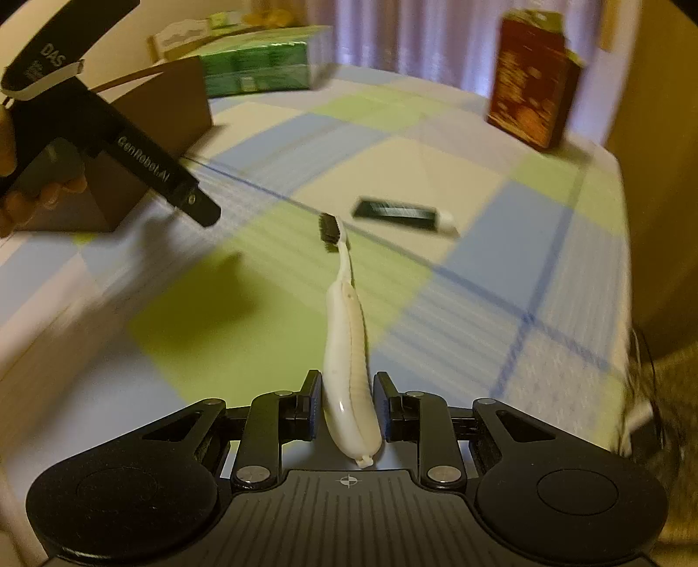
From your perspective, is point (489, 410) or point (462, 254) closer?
point (489, 410)

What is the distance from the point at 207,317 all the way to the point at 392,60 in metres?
1.518

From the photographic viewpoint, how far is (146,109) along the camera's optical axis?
0.836ft

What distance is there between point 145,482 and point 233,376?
0.128m

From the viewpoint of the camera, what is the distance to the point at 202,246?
0.240 m

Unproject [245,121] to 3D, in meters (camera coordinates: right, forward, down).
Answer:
(-0.144, 0.397, -0.257)

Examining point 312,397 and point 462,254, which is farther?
point 462,254

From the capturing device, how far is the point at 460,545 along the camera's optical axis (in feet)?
0.126

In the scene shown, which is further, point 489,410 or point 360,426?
point 360,426

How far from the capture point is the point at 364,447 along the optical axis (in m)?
0.119

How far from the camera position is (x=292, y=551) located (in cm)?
3.8

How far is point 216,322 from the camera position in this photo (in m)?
0.196

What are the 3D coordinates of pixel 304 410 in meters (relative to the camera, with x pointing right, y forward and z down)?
(-0.013, 0.095, 0.033)

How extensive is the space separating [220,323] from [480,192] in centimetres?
25.1

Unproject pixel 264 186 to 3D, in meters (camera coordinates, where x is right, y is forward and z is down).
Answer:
(-0.077, 0.288, -0.108)

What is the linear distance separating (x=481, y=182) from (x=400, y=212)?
4.45 inches

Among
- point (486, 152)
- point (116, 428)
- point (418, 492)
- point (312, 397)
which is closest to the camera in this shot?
point (418, 492)

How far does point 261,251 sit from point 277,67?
0.409 meters

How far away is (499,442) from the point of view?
65 mm

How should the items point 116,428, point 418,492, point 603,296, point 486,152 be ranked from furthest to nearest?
point 486,152
point 603,296
point 116,428
point 418,492

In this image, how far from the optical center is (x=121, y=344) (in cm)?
18.4

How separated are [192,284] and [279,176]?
0.144 meters

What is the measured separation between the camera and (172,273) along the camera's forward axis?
22.2 centimetres
